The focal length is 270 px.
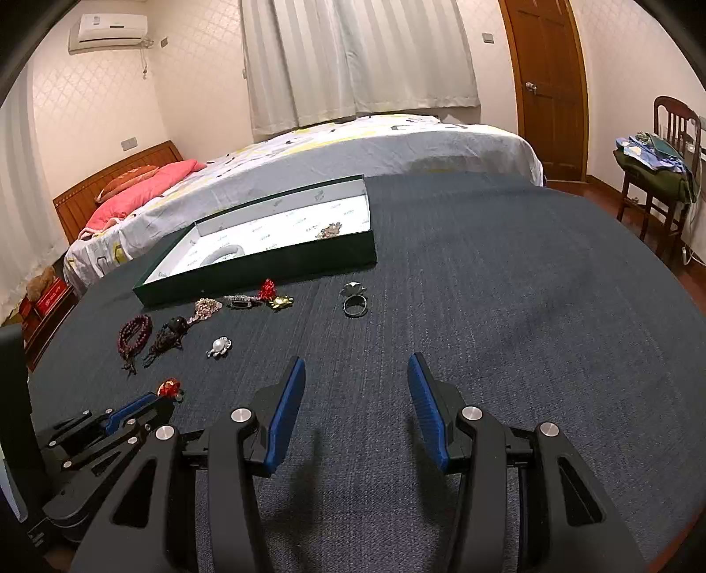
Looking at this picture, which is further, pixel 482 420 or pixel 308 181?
pixel 308 181

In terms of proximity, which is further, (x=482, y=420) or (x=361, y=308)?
(x=361, y=308)

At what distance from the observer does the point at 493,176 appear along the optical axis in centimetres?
45.2

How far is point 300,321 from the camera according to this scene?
0.217 meters

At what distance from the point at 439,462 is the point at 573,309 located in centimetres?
18.2

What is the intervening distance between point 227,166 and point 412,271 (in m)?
1.051

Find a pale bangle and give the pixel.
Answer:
(223, 256)

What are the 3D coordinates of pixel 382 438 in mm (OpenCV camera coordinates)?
(14, 77, 131)

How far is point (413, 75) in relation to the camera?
134.4 centimetres

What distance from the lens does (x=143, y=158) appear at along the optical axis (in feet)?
4.595

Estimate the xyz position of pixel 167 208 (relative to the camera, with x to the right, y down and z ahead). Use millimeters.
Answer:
(-589, -271, 658)

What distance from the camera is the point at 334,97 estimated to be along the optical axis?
1495mm

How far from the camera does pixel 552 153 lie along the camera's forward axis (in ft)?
5.303

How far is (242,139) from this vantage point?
1766mm

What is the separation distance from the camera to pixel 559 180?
175.2cm

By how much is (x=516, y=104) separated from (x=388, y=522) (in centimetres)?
241.6

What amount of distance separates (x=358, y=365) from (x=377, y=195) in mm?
326
